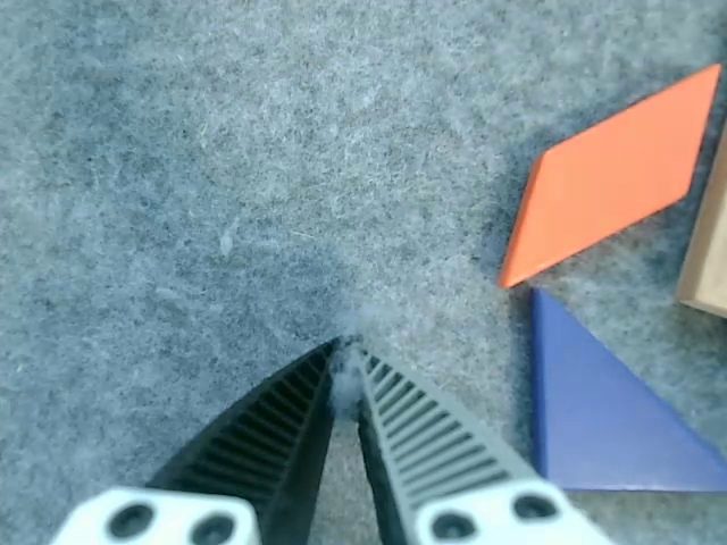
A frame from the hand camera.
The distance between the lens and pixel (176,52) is 141 mm.
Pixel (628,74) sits 132 mm from the camera.
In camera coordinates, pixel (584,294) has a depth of 129 mm.
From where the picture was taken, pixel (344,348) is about 128 mm away.
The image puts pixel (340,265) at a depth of 134 mm.
